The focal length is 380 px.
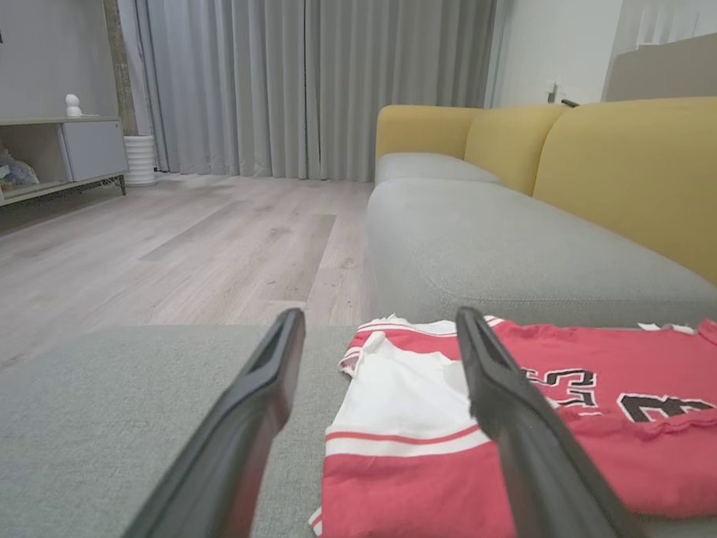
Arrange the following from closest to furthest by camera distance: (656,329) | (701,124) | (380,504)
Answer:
(380,504) < (656,329) < (701,124)

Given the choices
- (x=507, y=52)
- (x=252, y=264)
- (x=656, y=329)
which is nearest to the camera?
(x=656, y=329)

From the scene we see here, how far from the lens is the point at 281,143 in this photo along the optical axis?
3.50m

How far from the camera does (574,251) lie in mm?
684

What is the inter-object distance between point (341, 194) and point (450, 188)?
1.78 metres

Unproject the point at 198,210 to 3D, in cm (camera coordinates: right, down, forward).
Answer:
(-94.1, -34.4, 231.3)

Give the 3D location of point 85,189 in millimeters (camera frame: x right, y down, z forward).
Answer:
(-1880, -547, 2697)

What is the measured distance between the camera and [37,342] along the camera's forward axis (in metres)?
0.98

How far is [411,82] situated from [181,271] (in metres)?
2.70

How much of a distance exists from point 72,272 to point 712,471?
1.74 meters

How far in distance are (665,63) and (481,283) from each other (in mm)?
1313

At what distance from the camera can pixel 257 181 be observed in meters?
3.34

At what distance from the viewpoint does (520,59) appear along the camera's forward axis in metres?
2.55

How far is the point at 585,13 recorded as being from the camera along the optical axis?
175.9 centimetres

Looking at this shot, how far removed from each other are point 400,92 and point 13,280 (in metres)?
2.98

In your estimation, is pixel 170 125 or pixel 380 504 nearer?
pixel 380 504

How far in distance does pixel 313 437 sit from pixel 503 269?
47.0 centimetres

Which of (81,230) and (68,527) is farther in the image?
(81,230)

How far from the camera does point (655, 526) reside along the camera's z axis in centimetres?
17.8

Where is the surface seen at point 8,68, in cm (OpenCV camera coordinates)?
(-184.6, -105.9, 204.7)

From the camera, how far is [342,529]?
166 mm

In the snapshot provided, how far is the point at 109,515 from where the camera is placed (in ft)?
0.63

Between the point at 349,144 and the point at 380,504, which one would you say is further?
the point at 349,144
